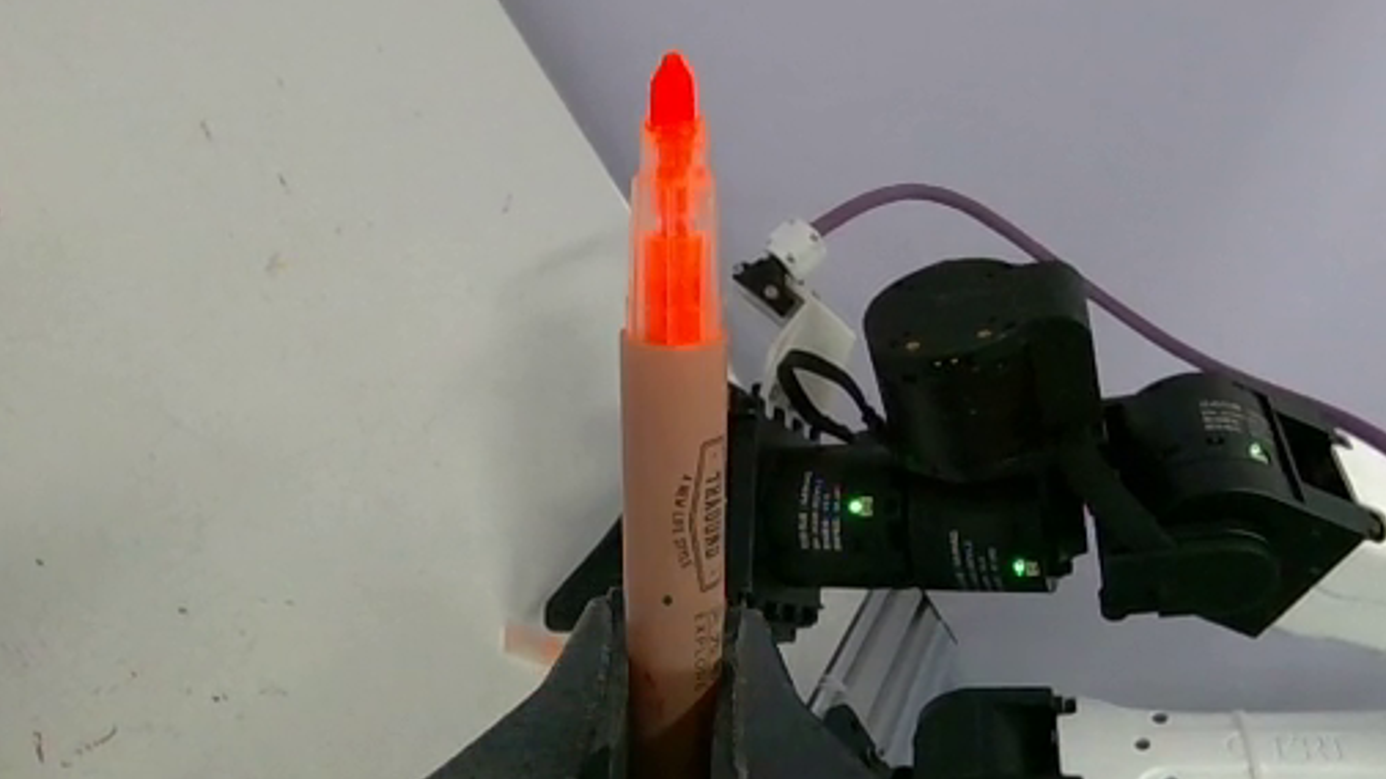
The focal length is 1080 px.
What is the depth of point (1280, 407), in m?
0.376
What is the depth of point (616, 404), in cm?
60.8
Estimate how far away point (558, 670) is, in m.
0.113
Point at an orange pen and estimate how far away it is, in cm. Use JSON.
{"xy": [673, 341], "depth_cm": 10.4}
